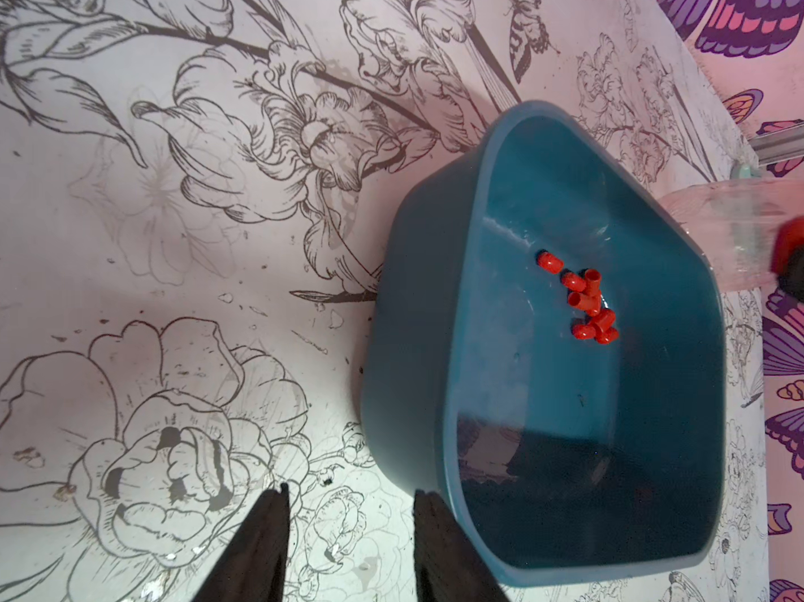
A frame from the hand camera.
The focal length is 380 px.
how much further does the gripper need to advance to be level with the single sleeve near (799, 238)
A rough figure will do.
Around 19 centimetres forward.
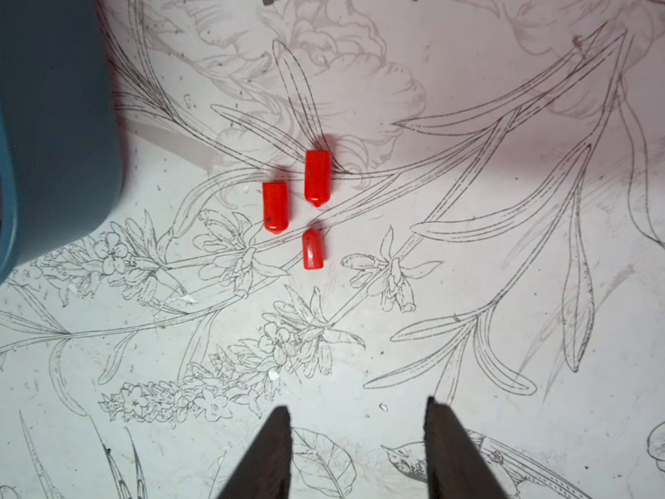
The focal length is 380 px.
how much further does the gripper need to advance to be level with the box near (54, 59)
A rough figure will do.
Around 9 centimetres forward.
